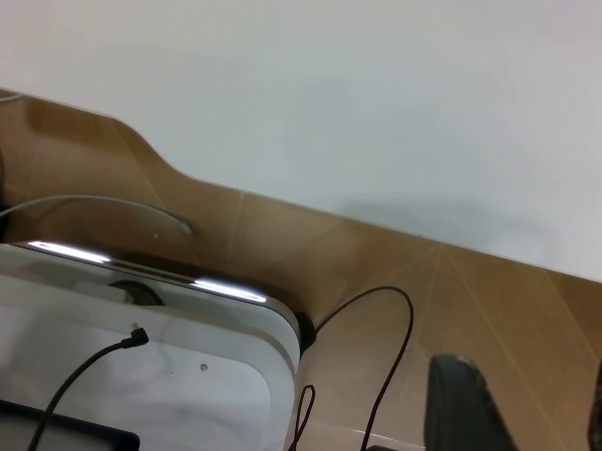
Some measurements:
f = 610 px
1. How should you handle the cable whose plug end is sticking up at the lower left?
Grip it gently just behind the plug and avoid pulling or sharply bending the cord.
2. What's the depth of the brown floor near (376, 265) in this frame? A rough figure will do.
1.21 metres
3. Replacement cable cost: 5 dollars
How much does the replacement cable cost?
The replacement cable costs 5 dollars.
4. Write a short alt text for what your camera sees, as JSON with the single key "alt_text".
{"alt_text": "A large white surface above a brown floor, with a pale rounded case and dark cables below"}
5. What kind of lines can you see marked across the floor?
Straight diagonal lines
